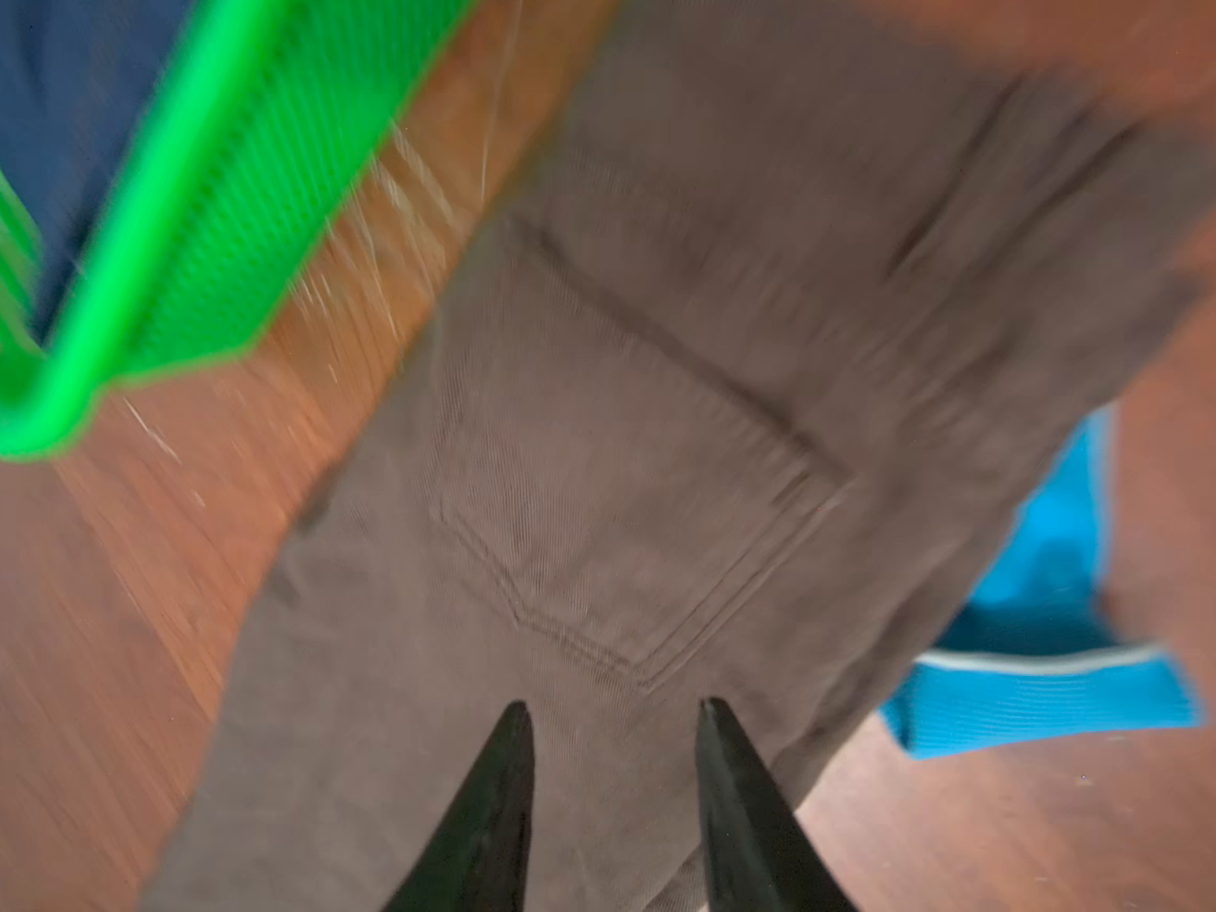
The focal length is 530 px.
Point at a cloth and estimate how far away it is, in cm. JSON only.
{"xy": [815, 280], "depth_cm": 16.6}
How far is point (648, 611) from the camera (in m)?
0.206
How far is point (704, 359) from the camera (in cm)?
17.6
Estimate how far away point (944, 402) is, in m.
0.152
